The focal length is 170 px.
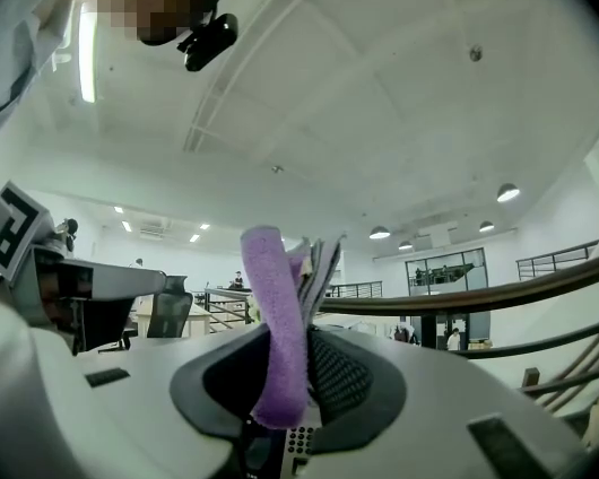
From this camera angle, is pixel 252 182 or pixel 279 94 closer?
pixel 279 94

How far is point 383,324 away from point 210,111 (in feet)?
28.912

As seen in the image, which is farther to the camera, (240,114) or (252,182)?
(252,182)

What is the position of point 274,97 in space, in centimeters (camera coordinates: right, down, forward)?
(-33.8, -201.2, 198.2)

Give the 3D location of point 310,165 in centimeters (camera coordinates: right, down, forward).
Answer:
(23.2, -153.1, 336.1)

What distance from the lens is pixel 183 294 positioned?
1260mm

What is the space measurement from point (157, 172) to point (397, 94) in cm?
392.7

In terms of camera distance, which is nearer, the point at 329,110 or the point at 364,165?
the point at 329,110

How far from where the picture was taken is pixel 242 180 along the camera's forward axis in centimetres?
315.7

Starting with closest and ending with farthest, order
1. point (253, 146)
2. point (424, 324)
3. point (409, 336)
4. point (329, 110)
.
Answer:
point (424, 324)
point (329, 110)
point (253, 146)
point (409, 336)

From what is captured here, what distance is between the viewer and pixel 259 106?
6.885 feet

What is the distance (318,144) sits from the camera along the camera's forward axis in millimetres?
2840

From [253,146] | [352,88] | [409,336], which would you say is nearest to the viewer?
[352,88]

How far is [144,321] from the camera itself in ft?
3.883

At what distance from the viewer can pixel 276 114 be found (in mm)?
2258

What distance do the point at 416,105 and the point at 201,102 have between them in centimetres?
312.0

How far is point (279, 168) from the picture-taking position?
2.544 metres

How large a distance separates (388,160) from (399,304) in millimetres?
3423

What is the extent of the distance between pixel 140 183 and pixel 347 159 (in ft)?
12.300

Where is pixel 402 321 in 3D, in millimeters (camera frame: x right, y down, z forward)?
(4421, 3475, 6298)

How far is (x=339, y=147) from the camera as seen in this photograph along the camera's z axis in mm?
2899

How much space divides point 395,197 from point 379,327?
5.648m

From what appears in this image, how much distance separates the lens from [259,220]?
11.257ft
